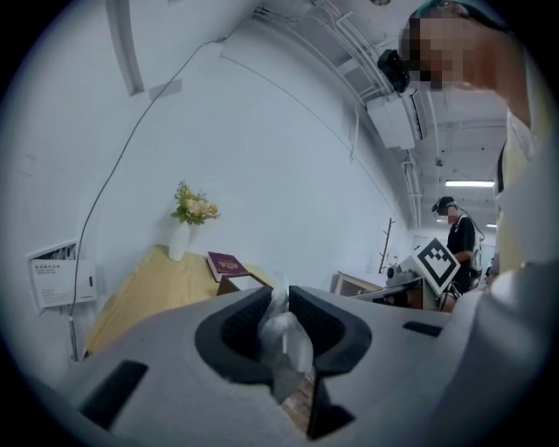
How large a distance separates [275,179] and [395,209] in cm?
325.1

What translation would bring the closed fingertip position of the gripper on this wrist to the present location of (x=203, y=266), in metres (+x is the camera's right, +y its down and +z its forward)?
(-0.354, 0.147, 0.428)

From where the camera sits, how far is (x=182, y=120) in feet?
1.696

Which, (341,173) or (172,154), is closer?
(172,154)

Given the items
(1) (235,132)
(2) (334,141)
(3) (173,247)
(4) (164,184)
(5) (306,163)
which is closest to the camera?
(3) (173,247)

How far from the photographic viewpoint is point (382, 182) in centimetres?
197.5

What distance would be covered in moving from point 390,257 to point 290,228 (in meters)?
2.694

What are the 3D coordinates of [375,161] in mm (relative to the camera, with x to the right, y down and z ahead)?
(1591, -1023, 1803)

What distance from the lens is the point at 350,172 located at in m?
1.366

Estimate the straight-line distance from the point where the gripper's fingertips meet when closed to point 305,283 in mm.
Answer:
1098

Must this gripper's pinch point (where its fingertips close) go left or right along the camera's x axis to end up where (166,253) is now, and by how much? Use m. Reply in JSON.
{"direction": "left", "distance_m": 0.524}

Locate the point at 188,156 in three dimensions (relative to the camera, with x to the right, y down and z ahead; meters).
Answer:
(-0.482, -0.350, 0.569)

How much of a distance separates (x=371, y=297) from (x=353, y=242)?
153.0cm

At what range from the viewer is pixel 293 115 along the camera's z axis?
901mm

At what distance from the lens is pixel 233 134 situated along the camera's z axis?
2.251ft

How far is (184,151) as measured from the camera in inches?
21.83

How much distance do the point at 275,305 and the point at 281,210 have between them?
0.815 m

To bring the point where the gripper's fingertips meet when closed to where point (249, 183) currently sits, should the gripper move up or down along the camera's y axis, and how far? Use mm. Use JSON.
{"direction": "up", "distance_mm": 293}

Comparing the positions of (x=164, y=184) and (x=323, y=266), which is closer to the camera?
(x=164, y=184)

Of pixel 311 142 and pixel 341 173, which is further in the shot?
pixel 341 173

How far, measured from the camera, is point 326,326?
6.7 centimetres

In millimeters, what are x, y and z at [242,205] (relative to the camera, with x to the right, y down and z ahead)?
(-222, -103, 759)

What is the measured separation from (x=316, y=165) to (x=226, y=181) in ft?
2.511

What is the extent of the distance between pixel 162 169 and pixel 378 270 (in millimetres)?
3157

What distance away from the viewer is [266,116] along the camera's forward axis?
2.576ft

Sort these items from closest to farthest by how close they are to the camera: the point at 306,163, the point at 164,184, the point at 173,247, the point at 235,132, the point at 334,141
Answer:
the point at 173,247 < the point at 164,184 < the point at 235,132 < the point at 306,163 < the point at 334,141

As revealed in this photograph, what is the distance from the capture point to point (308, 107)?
98.4 cm
